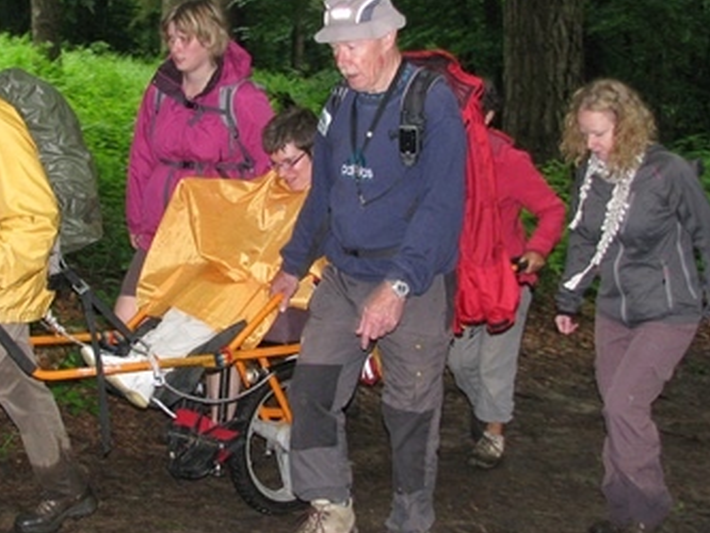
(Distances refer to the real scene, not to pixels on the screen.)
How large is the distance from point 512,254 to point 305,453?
2.09m

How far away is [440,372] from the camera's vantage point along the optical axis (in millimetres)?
5624

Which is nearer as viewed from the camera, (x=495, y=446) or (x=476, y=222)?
(x=476, y=222)

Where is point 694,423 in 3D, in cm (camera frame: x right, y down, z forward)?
(233, 108, 903)

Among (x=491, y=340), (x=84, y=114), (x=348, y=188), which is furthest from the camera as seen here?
(x=84, y=114)

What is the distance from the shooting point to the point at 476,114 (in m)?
5.62

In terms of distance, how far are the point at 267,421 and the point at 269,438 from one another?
3.3 inches

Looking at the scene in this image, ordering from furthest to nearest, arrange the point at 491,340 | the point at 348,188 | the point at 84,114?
1. the point at 84,114
2. the point at 491,340
3. the point at 348,188

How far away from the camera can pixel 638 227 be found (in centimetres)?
619

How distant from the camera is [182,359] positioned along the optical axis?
5806 mm

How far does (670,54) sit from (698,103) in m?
3.26

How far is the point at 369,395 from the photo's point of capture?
8.93 metres

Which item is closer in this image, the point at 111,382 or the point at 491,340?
the point at 111,382

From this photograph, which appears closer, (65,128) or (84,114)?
(65,128)

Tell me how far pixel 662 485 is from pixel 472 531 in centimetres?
94

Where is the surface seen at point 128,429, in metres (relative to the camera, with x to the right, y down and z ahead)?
(-1.37, 0.99, 7.77)

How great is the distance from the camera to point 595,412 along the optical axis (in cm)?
904

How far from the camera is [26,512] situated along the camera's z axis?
580 cm

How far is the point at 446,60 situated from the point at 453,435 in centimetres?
325

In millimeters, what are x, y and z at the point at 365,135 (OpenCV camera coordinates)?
(43, -543, 5350)

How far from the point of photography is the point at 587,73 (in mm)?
19589

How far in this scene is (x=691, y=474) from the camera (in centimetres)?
775

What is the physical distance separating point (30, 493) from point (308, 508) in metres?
1.40
